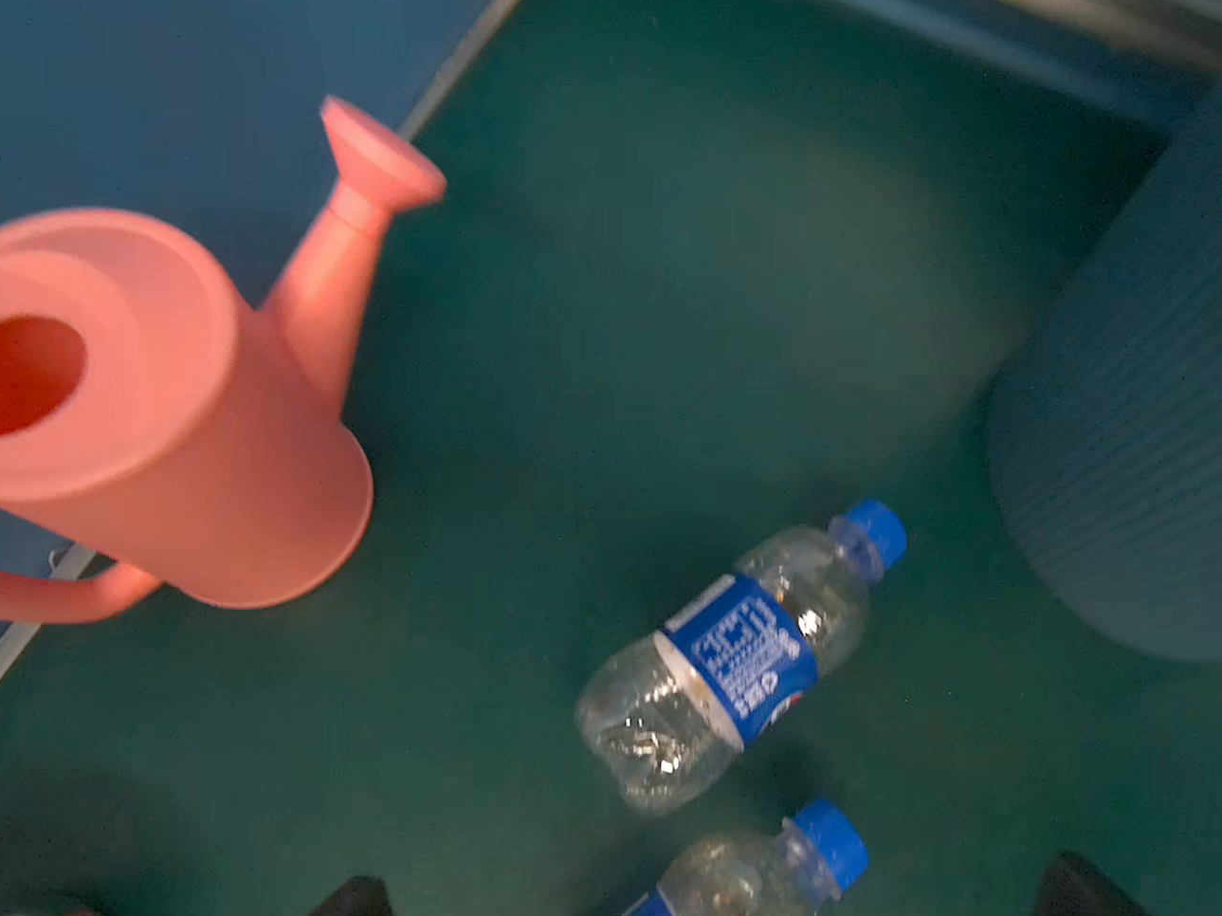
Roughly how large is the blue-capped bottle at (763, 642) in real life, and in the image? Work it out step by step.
Physical size ≈ 15.6 cm
Endpoints: (605, 763), (905, 536)
Apparent size = √((905 − 605)² + (763 − 536)²) = 376 px
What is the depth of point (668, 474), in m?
0.327
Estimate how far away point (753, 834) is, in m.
0.252
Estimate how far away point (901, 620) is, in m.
0.319
